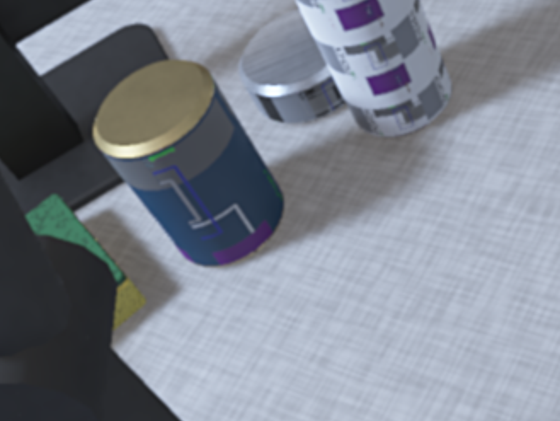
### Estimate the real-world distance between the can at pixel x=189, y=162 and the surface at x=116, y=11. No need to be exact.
That's roughly 35 cm.

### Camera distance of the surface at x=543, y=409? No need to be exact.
Close to 46 cm.

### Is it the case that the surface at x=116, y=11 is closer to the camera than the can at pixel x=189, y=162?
no

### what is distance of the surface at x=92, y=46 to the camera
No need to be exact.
81 cm.

